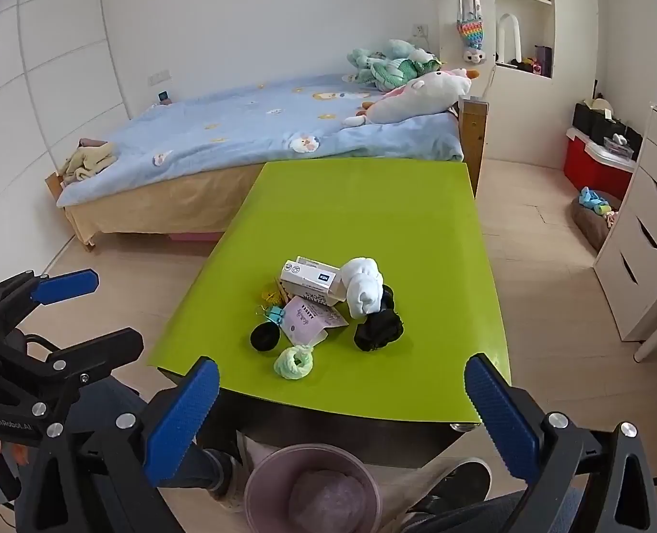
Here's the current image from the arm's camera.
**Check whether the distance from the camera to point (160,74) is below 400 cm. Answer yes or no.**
Yes

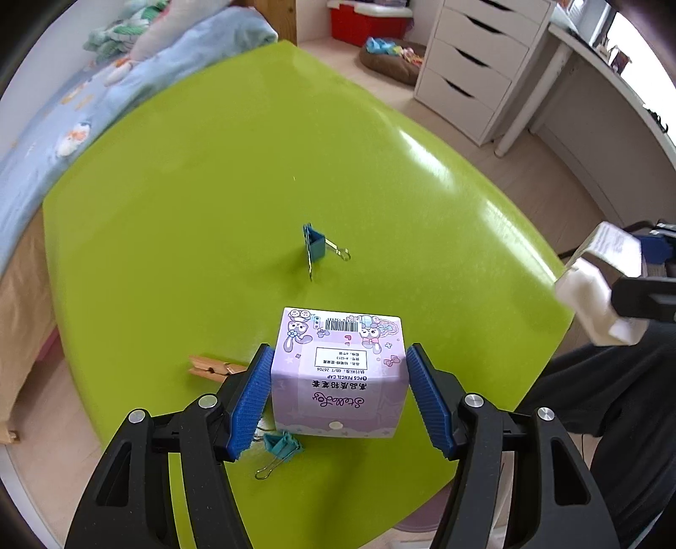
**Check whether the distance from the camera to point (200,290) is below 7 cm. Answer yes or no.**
No

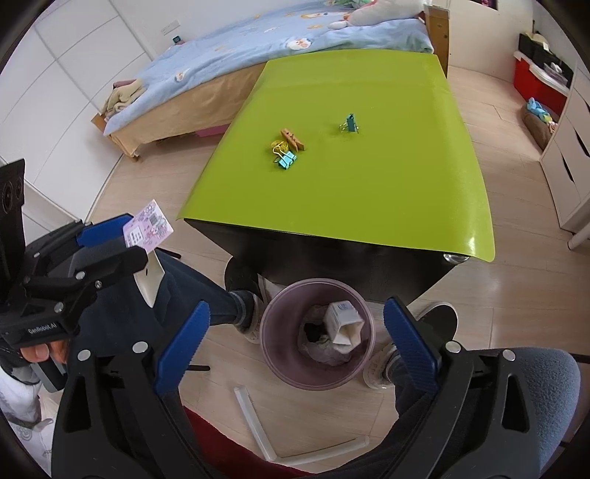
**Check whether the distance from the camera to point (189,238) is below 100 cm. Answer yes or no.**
Yes

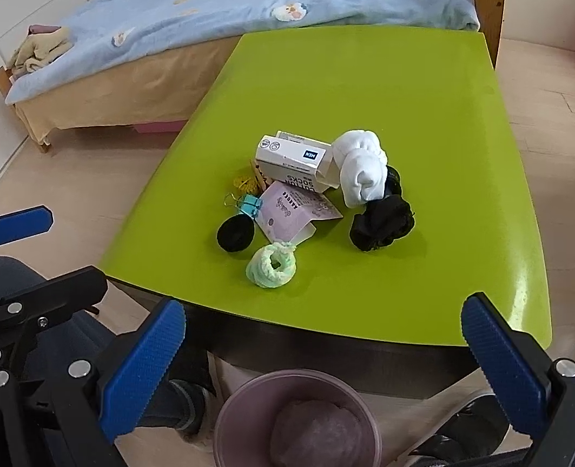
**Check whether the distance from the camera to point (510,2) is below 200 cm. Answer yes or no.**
Yes

